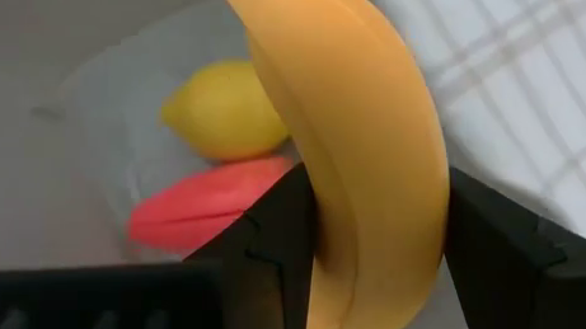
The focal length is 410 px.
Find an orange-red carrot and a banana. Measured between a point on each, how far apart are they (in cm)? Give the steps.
Orange-red carrot: pixel (202, 216), depth ≈ 15.5 cm
Banana: pixel (351, 112), depth ≈ 8.2 cm
Gap across the image ≈ 6.8 cm
Depth gap = 15.5 − 8.2 = 7.3 cm
Distance = √(gap across the image² + depth gap²) = √(6.8² + 7.3²) = 10.0 cm
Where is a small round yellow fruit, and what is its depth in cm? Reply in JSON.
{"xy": [224, 112], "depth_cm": 16.1}
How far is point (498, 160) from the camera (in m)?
0.190
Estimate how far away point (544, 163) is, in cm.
19.8
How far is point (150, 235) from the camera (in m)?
0.157
